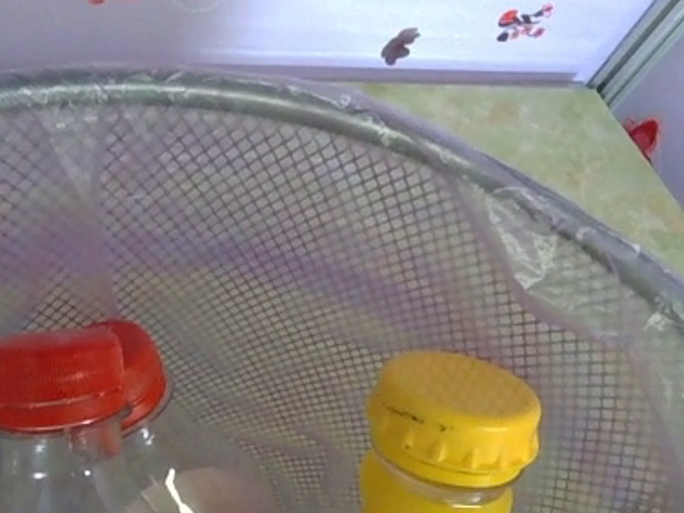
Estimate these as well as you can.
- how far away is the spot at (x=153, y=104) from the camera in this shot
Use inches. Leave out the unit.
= 5.7
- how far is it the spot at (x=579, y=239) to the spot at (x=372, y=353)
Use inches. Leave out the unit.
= 2.6
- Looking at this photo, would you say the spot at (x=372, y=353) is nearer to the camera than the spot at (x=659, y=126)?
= Yes.
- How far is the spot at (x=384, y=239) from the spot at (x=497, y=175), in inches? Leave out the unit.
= 1.2
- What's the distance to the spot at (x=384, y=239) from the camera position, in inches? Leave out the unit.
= 7.0
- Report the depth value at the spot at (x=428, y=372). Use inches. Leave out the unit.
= 7.3
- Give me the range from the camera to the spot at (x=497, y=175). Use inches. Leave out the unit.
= 6.5
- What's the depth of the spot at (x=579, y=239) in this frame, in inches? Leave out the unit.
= 6.6
